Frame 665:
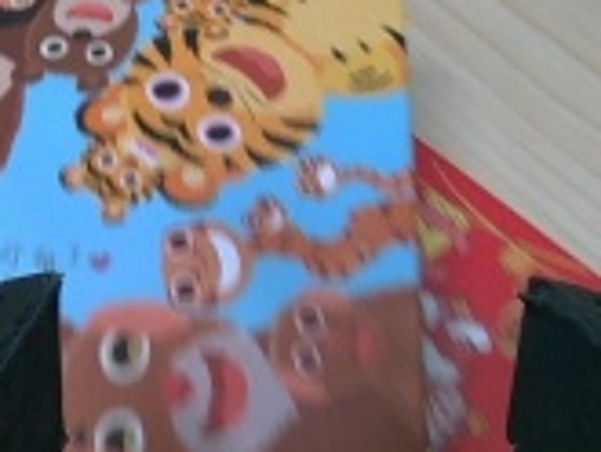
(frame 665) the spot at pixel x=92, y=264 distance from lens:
138 millimeters
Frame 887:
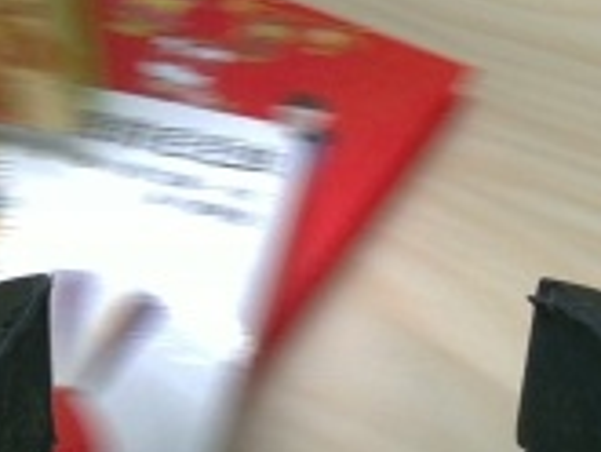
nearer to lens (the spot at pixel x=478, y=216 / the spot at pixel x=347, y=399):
the spot at pixel x=347, y=399
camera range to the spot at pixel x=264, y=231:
141 millimeters
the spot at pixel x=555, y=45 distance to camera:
214 millimeters
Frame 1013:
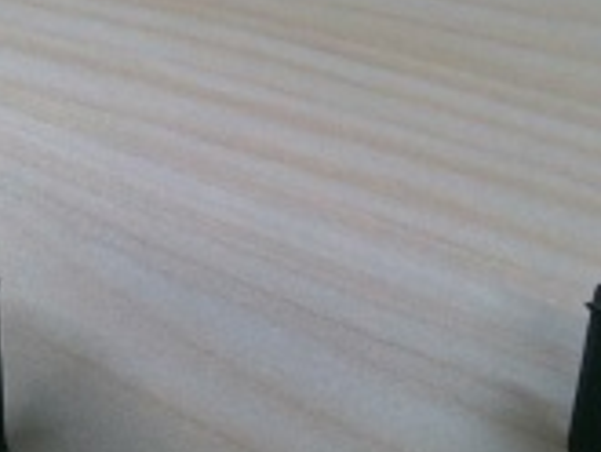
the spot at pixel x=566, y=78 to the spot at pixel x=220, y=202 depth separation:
21 millimeters
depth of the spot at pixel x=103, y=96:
131 millimeters
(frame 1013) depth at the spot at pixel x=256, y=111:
132 millimeters
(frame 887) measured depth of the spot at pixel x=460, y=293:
163 millimeters
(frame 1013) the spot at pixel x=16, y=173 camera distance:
121 millimeters
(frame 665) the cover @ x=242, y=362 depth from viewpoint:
130 millimeters
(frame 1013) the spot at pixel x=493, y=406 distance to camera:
108 millimeters
